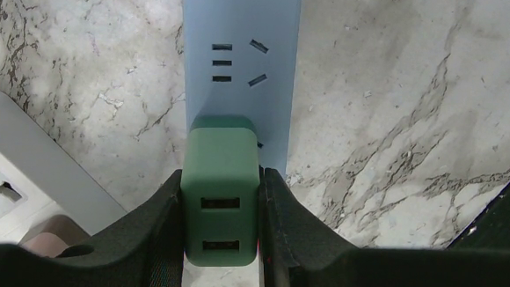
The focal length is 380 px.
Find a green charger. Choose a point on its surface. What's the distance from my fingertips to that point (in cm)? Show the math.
Where the fingertips would meet: pixel (224, 176), depth ≈ 14.9 cm
Green charger: pixel (220, 179), depth ≈ 12.2 cm
Forward = object depth - fingertip depth = 12.2 - 14.9 = -2.7 cm
Right of the fingertips ≈ 0.0 cm
Down from the fingertips ≈ -0.2 cm
Total distance = sqrt(forward^2 + right^2 + down^2) = sqrt((-2.7)^2 + 0.0^2 + (-0.2)^2) = 2.7 cm
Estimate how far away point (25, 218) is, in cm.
17.4
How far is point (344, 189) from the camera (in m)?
0.21
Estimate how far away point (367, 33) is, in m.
0.17
